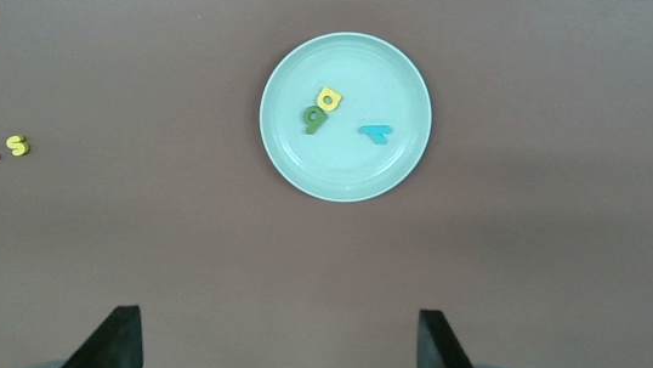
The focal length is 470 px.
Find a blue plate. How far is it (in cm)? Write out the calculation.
Location: (351, 152)
Edges: (260, 117), (431, 117)
Size in pixels = 431 − 260 = 171 px
Real size ≈ 19.8 cm
Distance = focal length × real size ÷ size in pixels = 470 × 19.8 ÷ 171 = 54.4 cm
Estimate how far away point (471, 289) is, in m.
0.62
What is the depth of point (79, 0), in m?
0.55
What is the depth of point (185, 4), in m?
0.55
